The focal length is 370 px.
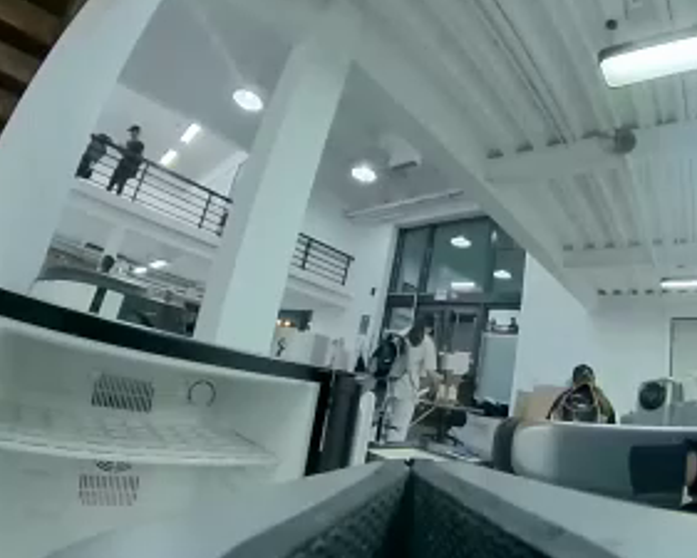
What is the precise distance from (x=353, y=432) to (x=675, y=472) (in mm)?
426

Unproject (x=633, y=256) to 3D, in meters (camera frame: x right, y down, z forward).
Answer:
(3.002, -0.250, 3.274)

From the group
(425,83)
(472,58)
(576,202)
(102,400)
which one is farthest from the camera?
(576,202)

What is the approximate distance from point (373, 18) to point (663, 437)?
7.213 feet

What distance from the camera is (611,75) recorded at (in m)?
1.257

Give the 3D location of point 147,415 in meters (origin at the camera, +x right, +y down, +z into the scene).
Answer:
(-0.316, 0.209, 0.537)

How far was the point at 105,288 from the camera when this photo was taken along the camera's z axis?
4.640 ft

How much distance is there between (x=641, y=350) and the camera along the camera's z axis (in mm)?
4104

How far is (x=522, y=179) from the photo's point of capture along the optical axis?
2478mm

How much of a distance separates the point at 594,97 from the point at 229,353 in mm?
2377

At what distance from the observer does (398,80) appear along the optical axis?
1.957 meters

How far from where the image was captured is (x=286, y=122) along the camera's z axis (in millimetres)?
1444

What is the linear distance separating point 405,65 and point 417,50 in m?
0.115

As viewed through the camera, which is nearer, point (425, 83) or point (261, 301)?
point (261, 301)

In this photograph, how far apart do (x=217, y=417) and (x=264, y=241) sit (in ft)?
2.763

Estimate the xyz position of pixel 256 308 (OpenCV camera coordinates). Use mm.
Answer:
(-329, 106, 1330)

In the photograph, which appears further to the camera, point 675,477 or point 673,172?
point 673,172

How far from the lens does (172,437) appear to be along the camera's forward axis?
0.499m

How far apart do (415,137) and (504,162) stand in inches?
30.46

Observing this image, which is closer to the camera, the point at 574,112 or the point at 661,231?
the point at 574,112

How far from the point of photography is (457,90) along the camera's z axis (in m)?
2.120

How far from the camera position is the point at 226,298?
1.261 meters

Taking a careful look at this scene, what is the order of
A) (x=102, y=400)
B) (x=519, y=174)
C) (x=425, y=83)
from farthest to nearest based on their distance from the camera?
1. (x=519, y=174)
2. (x=425, y=83)
3. (x=102, y=400)
